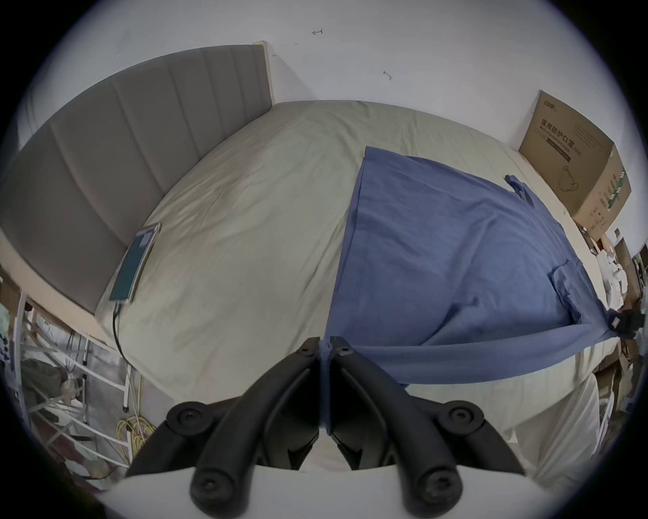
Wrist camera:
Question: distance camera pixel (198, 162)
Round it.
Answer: 42 cm

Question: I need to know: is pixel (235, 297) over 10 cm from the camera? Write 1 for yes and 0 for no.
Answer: 1

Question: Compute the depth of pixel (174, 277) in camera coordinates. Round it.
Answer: 22 cm

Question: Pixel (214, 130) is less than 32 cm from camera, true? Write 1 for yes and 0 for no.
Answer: 0

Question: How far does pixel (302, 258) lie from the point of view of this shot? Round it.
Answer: 23 cm

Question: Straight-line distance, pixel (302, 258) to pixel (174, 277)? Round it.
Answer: 19 cm

